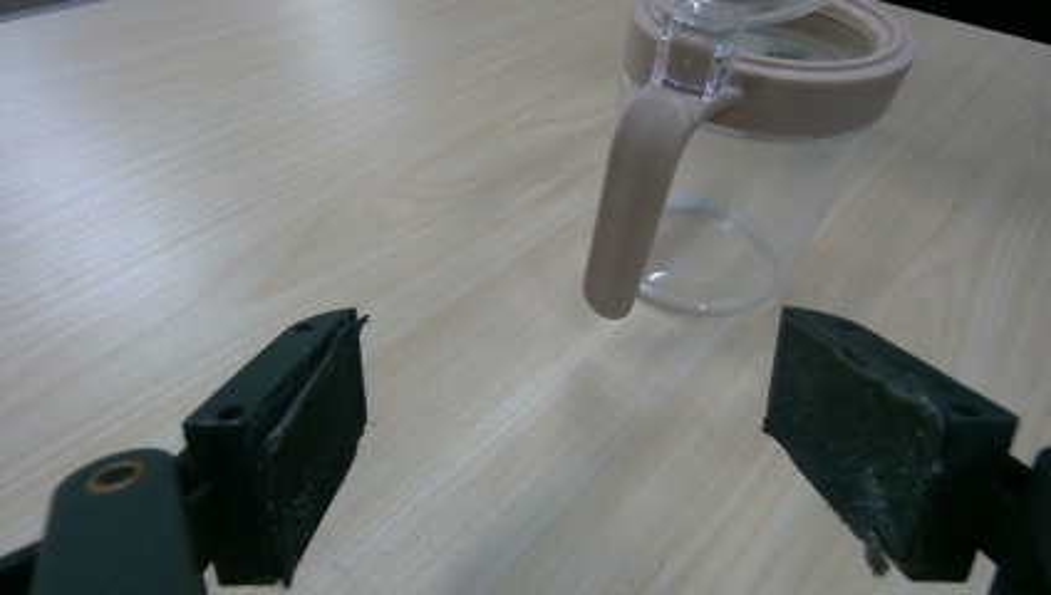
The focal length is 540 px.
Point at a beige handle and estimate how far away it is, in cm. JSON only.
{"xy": [663, 117], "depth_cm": 12.9}
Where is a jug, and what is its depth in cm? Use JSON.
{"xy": [759, 80], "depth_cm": 13.3}
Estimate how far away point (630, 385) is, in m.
0.18
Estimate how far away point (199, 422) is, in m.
0.06
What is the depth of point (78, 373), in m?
0.18
